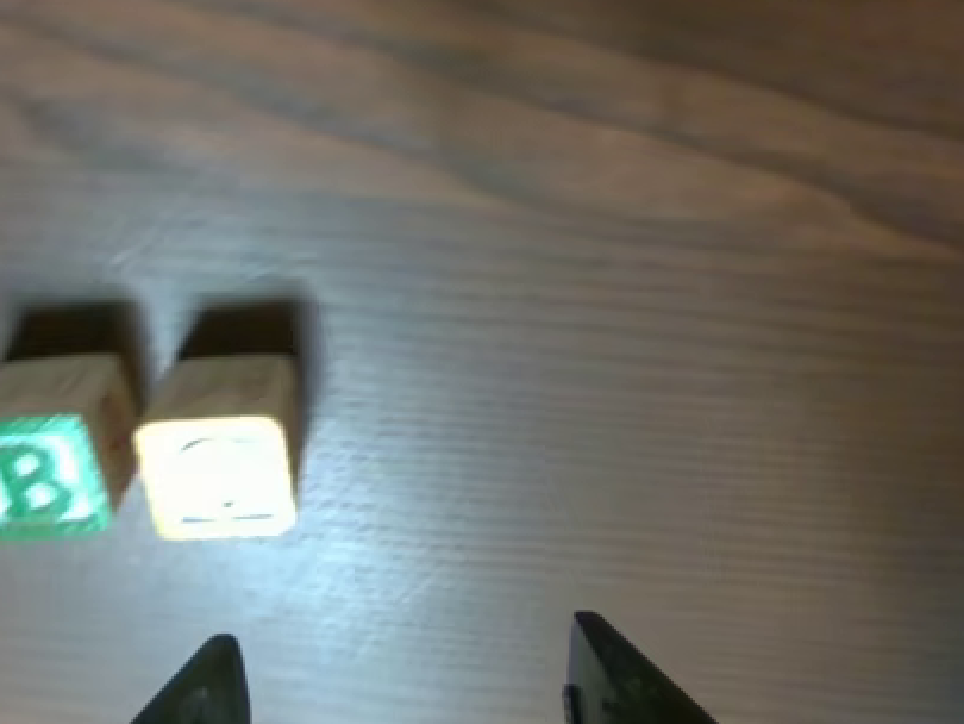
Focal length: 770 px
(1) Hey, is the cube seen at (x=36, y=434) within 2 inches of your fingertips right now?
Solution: No
